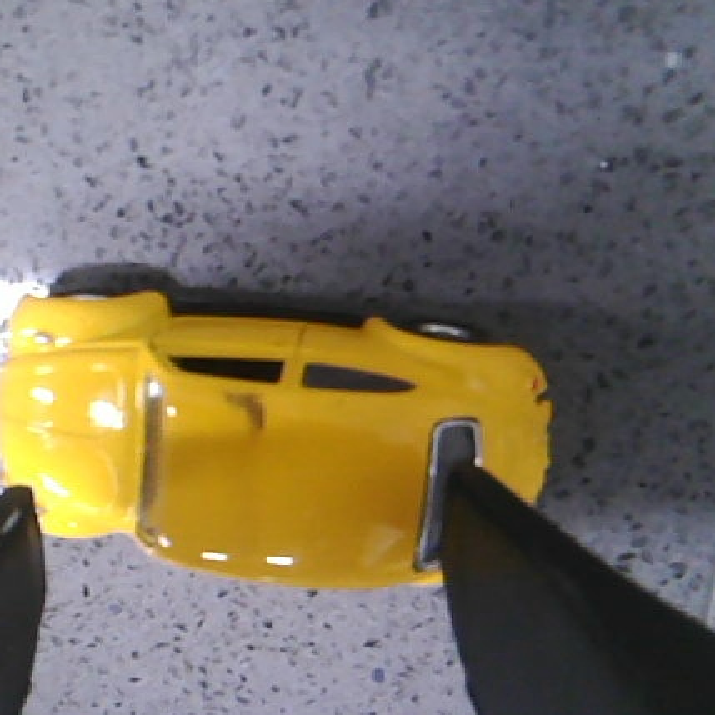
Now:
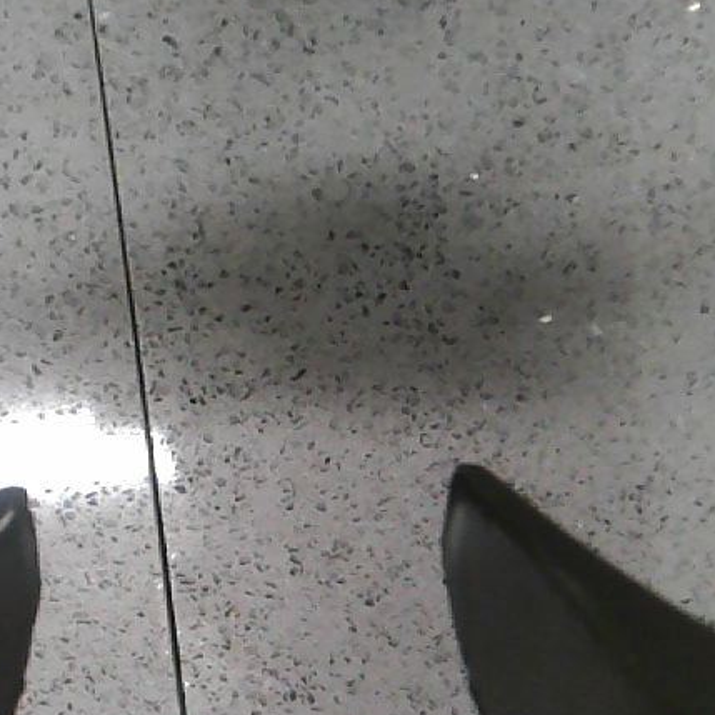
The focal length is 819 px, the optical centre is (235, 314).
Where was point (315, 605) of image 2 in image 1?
out of view
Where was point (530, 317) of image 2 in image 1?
out of view
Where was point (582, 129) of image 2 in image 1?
out of view
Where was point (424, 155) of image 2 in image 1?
out of view
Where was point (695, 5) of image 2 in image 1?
out of view
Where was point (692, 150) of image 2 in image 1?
out of view
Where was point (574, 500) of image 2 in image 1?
out of view
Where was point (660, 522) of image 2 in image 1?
out of view
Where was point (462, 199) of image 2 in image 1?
out of view
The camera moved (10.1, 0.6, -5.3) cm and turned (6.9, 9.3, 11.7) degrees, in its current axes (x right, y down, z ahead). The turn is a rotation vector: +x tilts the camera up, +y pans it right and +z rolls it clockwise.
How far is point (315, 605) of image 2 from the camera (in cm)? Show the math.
In image 1: out of view, so can't triangulate
Depth by eye: about 22.9 cm
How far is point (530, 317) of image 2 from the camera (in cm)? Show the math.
In image 1: out of view, so can't triangulate
Depth by eye: about 22.4 cm
